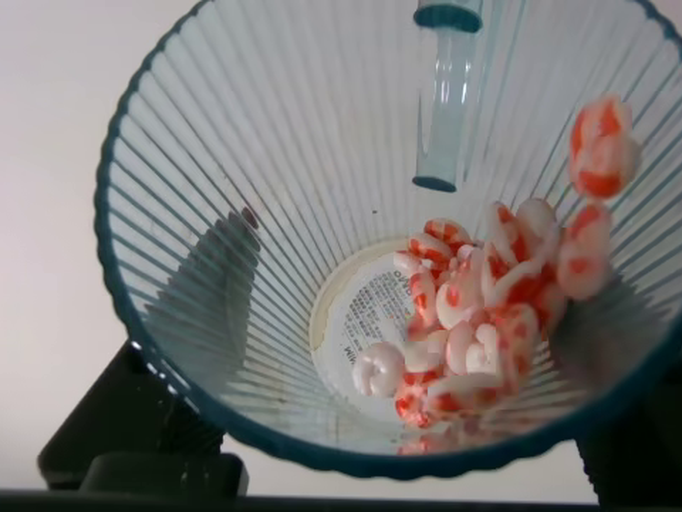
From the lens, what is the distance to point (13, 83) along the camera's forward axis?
370 millimetres

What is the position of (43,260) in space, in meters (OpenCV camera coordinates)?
(-0.261, 0.004, 0.406)

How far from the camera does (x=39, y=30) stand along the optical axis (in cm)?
35.4

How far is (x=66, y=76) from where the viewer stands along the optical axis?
0.359m

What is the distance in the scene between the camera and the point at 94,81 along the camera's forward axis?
0.354 meters

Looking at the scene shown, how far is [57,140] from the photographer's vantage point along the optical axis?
0.374m

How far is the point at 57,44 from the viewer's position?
1.160 ft

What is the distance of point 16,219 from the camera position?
397 mm

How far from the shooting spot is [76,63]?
0.354 meters

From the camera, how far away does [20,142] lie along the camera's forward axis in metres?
0.380

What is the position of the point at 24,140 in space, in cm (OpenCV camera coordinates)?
(-25.9, -9.5, 37.8)
